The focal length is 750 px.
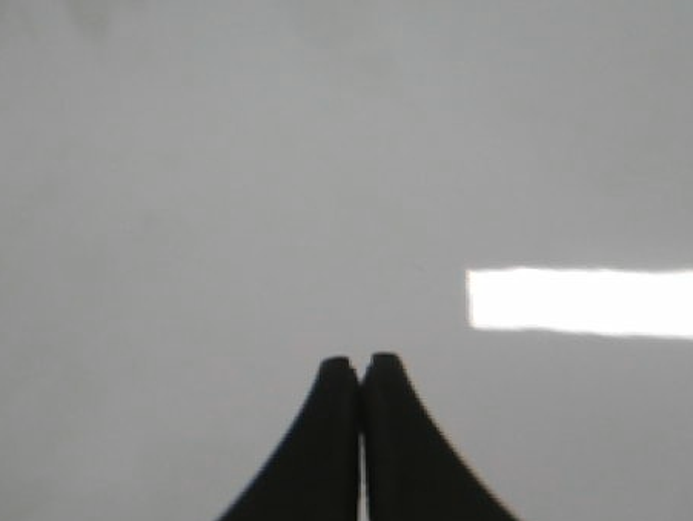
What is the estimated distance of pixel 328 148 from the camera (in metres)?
0.292

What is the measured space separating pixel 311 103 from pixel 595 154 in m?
0.116

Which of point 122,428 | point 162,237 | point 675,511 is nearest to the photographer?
point 675,511

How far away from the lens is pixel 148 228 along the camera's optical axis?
29.8cm

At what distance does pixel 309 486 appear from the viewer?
0.263 feet

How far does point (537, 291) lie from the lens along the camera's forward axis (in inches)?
9.34

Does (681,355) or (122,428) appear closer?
(681,355)

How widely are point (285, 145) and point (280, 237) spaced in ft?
0.144

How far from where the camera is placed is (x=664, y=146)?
24.9 cm

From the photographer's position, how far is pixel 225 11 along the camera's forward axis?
35.3 centimetres

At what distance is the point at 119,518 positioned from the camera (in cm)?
24.0

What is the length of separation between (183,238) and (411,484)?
0.224 m

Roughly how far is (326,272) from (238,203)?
5.2 cm

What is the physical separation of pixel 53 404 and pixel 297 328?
3.54 inches

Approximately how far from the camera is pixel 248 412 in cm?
24.6

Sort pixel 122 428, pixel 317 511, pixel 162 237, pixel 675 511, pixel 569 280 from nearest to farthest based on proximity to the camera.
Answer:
pixel 317 511, pixel 675 511, pixel 569 280, pixel 122 428, pixel 162 237

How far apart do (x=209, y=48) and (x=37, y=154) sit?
0.298ft

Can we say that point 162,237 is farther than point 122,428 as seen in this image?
Yes

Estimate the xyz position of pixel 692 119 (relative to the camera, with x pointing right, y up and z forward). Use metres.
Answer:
(0.117, 0.048, 0.251)

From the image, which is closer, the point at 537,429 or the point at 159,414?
the point at 537,429

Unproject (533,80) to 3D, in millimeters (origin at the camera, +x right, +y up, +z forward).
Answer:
(71, 68, 279)

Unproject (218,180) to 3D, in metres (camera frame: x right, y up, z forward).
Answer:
(-0.051, 0.032, 0.301)

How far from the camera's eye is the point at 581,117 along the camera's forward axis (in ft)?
0.868
